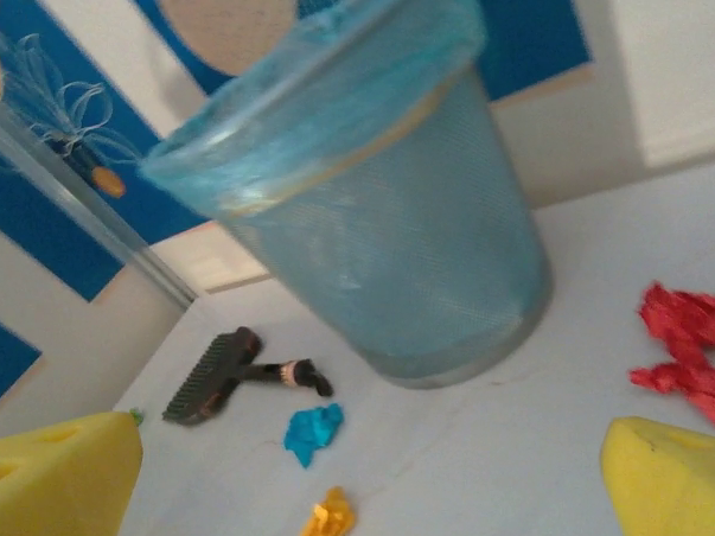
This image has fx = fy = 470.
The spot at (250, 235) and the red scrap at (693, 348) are 298 millimeters apart.
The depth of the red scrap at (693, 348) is 292 millimeters.
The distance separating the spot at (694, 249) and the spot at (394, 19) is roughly 301 millimeters.
